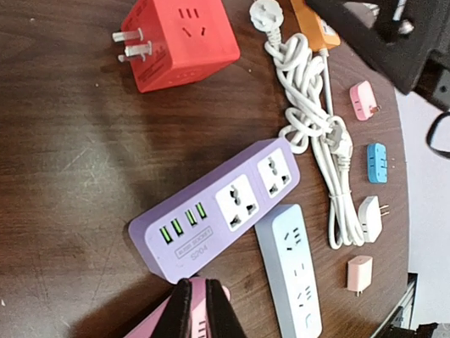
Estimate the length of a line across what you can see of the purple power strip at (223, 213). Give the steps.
True size ≈ 5.5 cm
Opposite edges: (201, 178), (238, 237)
Apparent size = √((238 − 201)² + (237 − 178)²) = 70 px
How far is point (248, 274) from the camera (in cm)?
25.0
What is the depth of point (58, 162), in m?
0.178
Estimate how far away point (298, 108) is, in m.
0.313
